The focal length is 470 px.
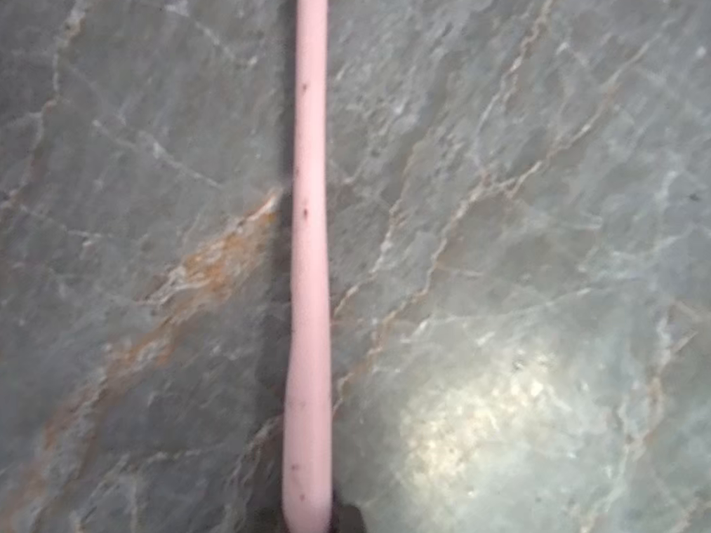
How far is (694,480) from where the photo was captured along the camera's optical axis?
111 millimetres

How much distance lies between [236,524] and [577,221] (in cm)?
9.0

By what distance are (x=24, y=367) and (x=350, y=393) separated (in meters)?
0.065

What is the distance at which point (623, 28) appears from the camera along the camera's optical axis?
3.96 inches

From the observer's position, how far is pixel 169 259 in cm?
8.9

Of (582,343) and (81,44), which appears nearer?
(81,44)

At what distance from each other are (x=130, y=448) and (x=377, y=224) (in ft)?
0.215

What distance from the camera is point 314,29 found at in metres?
0.088

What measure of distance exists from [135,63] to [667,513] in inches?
5.52

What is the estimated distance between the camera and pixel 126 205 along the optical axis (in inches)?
3.42

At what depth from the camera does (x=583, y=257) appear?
4.06 inches

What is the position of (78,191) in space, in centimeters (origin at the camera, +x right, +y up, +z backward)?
(-5.4, 1.4, -8.5)

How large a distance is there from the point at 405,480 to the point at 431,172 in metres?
0.060

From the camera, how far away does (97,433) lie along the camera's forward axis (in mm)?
89

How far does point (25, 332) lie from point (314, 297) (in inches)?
2.26

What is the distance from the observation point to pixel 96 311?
8.7cm

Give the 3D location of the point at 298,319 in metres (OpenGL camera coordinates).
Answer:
(-0.012, -0.010, -0.092)

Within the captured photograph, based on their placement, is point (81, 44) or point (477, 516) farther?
point (477, 516)

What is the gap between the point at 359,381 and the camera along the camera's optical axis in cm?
9.7

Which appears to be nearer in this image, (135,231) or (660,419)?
(135,231)

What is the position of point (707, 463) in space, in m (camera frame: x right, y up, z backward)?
(0.074, -0.039, -0.112)
